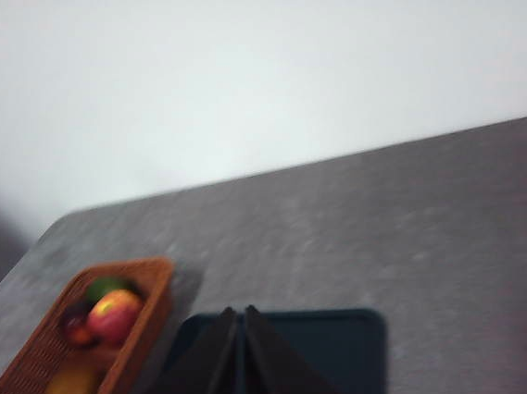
Distance from the fingertips to the black plate near x=342, y=351: 363mm.
The basket near x=149, y=317 is positioned to the gripper's left.
Projected onto the approach axis, the distance from the fingertips to the basket near x=149, y=317 comes to 349mm.
